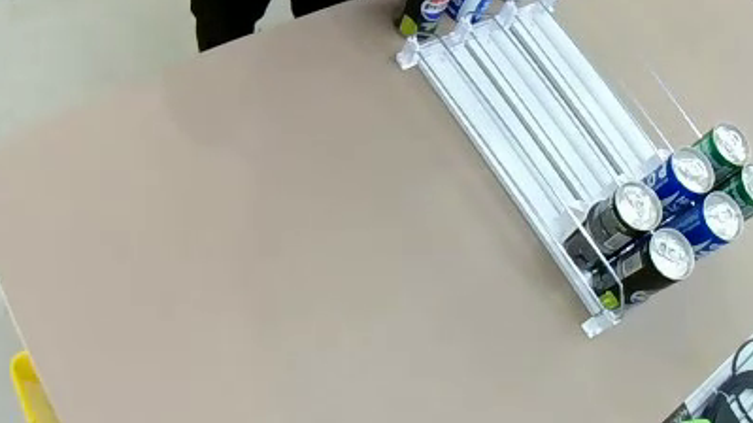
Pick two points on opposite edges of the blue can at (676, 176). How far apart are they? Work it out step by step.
Physical size ≈ 4.9 cm
Edge pixels: (666, 161), (694, 202)
Apparent size = √((694 − 666)² + (202 − 161)²) = 50 px
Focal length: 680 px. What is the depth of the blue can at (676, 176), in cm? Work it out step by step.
Depth = focal length × physical size ÷ apparent size = 680 × 4.9 ÷ 50 = 66.6 cm
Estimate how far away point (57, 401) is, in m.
0.530
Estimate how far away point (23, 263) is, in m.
0.560
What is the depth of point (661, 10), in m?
0.936
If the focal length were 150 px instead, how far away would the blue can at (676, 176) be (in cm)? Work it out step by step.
Depth = focal length × physical size ÷ apparent size = 150 × 4.9 ÷ 50 = 14.7 cm
